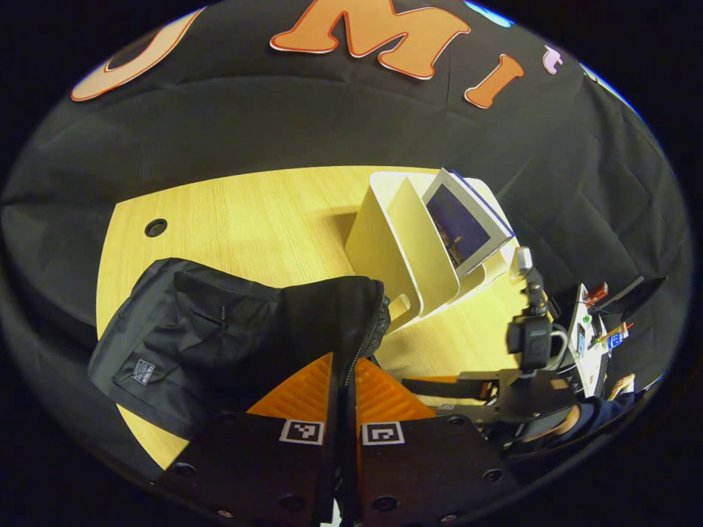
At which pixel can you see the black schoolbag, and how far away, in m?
[203, 337], 0.265 m

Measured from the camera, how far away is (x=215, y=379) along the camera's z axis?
24.0cm

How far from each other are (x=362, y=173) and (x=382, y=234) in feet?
1.304

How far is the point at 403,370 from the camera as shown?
0.383m

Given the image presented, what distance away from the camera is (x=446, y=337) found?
451mm

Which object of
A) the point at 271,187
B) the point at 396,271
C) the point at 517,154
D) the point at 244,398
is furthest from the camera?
the point at 517,154

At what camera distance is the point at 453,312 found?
493mm

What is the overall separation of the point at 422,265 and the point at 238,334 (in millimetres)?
333

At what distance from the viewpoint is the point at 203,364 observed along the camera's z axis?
0.796 ft

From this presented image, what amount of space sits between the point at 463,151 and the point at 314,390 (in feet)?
2.977

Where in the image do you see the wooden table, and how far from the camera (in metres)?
[239, 213], 0.465 metres

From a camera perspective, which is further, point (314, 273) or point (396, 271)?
point (314, 273)

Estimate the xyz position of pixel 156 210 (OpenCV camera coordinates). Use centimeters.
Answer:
(-46.4, -14.9, 40.3)

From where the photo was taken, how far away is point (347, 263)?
0.475m

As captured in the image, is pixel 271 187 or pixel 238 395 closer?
pixel 238 395

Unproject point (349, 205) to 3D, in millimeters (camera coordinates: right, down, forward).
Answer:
(-4, -165, 569)

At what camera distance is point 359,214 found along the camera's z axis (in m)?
0.408

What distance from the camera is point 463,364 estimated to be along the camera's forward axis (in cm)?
42.4

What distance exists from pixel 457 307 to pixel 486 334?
0.119 m

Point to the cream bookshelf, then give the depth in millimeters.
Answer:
(387, 248), 354 millimeters
